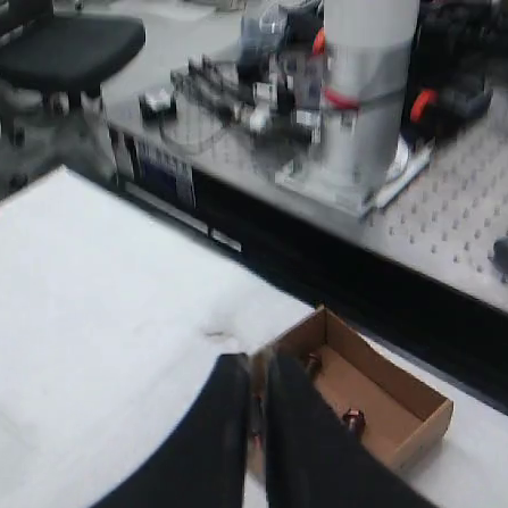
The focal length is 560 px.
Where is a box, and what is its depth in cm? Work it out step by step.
Pixel: (408, 415)
Opposite edges: (276, 340), (425, 450)
Size in the image = √((425 − 276)² + (450 − 340)²) = 185 px
Physical size ≈ 16.9 cm
Distance = focal length × physical size ÷ size in the image = 560 × 16.9 ÷ 185 = 51.2 cm
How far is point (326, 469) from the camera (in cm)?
7.6
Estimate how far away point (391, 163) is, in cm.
69.5
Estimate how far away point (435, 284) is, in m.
0.591
